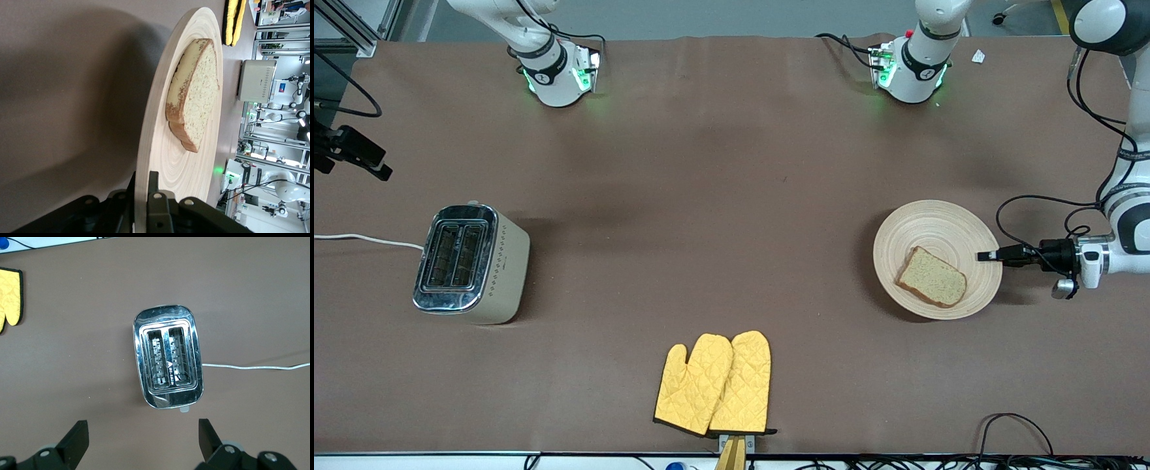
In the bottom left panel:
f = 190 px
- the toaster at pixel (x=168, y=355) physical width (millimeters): 154
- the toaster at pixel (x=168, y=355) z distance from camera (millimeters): 446
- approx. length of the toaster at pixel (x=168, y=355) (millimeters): 246
